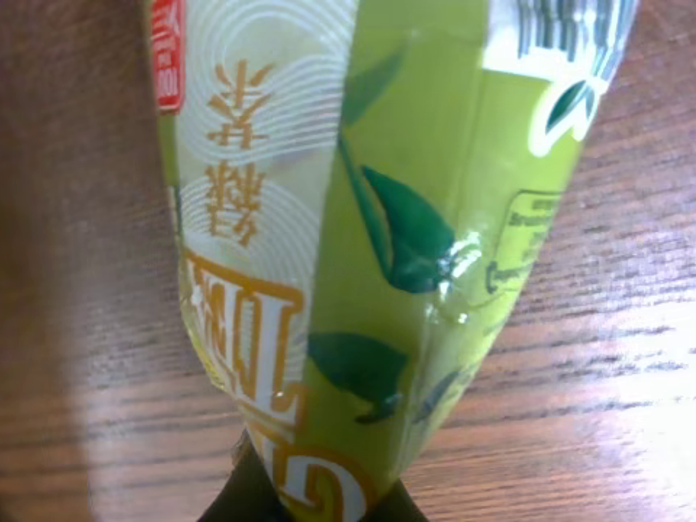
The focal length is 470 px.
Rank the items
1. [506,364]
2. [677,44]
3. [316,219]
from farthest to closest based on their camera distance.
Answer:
[506,364] → [677,44] → [316,219]

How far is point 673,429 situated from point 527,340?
0.149ft

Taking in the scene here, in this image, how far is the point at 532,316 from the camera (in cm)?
11.6

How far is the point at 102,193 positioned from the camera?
112mm

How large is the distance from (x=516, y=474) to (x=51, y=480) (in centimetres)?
14.5

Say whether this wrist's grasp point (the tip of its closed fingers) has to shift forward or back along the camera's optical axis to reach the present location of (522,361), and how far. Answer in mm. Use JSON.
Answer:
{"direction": "forward", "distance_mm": 26}

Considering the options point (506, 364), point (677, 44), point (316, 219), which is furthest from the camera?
point (506, 364)

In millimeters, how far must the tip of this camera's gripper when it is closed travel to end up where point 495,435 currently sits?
59

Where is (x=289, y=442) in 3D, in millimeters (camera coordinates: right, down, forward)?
(-8, 25, 64)

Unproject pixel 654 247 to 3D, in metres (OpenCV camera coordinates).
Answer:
(0.068, -0.003, 0.108)

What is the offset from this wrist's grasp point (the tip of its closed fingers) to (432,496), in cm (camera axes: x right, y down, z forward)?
(3.1, 3.4, 4.3)

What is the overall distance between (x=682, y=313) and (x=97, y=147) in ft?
0.466

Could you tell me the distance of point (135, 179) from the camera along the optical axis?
110 millimetres

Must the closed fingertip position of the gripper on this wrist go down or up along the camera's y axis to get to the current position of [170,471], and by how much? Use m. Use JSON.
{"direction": "down", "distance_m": 0.031}

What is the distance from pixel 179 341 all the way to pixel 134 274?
22 mm

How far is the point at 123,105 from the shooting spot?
0.104 metres

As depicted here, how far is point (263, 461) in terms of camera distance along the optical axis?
0.221ft

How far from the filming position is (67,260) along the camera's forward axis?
11.9 cm

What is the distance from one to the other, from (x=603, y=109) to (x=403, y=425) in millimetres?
77

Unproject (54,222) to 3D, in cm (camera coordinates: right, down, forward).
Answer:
(-7.6, -1.0, 11.6)

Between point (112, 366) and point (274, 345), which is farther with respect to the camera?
point (112, 366)

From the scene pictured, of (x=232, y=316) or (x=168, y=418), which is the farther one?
(x=168, y=418)

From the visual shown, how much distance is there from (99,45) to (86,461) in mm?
123

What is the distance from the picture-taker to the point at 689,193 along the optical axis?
10.4 centimetres

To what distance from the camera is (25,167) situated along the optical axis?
0.364ft

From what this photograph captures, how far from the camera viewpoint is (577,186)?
0.343ft

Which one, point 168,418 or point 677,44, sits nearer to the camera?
point 677,44
